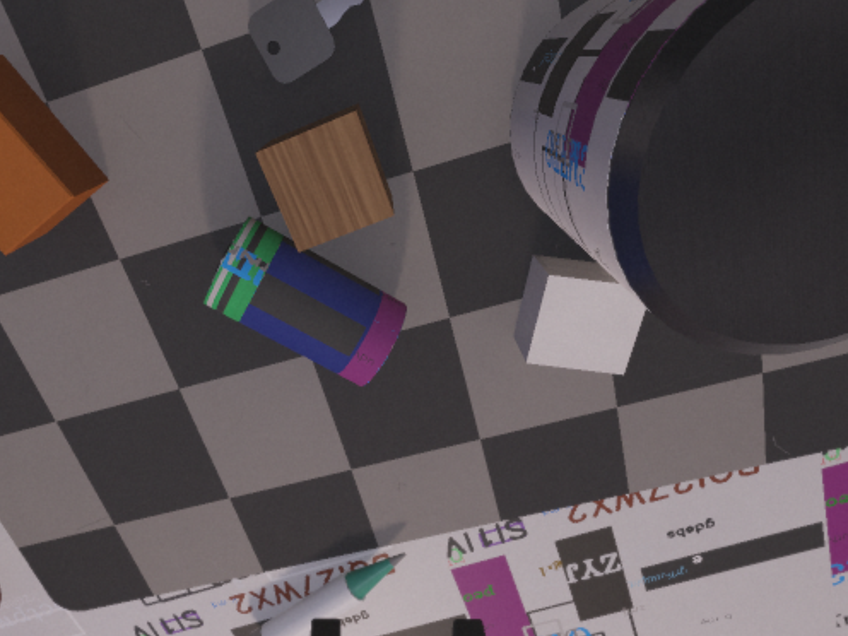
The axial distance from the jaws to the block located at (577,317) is 11.1 centimeters.
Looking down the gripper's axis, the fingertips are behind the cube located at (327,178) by 10.6 centimeters.
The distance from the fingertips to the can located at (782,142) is 11.4 centimeters.
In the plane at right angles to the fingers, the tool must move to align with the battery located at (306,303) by 2.3 centimeters left and 3.2 centimeters up.
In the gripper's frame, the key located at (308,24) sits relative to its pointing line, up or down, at 11.1 centimeters up.
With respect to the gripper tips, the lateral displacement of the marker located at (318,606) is 2.4 centimeters left.
